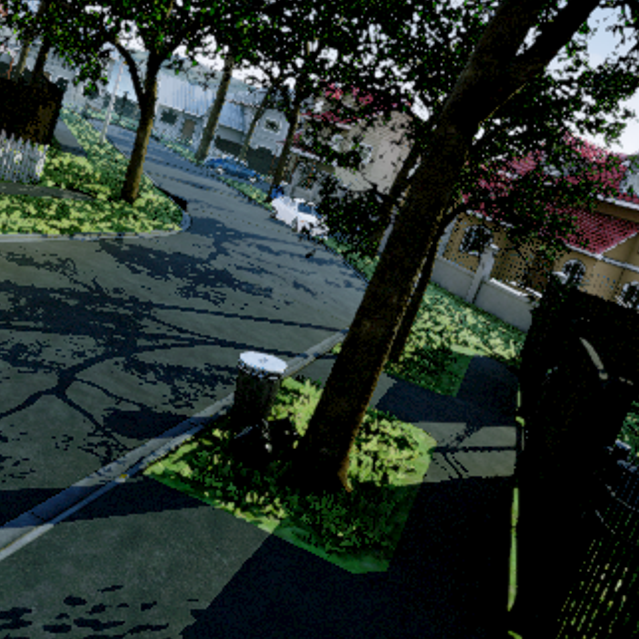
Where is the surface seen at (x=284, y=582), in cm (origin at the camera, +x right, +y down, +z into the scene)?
(-32, 234, 600)

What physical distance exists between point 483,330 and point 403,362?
313 inches

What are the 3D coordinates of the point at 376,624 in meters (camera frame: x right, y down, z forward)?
(0.50, 2.64, 5.85)

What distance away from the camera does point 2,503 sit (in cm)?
589

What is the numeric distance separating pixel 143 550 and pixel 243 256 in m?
14.8

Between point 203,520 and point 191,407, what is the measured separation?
2621 millimetres

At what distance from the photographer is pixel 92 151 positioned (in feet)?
108

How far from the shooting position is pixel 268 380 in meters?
8.48

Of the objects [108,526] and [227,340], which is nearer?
[108,526]

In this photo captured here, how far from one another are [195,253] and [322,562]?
43.2 feet

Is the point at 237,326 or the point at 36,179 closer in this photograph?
the point at 237,326

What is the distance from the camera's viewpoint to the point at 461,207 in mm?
12273

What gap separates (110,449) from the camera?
7.29m

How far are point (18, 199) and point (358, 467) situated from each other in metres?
12.9

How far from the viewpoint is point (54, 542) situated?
5.63 m

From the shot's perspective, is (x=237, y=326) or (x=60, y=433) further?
(x=237, y=326)

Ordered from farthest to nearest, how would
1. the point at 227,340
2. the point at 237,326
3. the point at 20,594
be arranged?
the point at 237,326 → the point at 227,340 → the point at 20,594

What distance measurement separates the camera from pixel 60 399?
791cm

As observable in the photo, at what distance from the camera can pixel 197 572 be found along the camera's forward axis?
18.9 feet

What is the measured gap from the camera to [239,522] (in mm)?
6657

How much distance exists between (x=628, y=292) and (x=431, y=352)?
20.2 metres

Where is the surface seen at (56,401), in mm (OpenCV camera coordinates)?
(-3189, 959, 7830)

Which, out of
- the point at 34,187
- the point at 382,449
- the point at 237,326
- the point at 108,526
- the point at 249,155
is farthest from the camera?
the point at 249,155
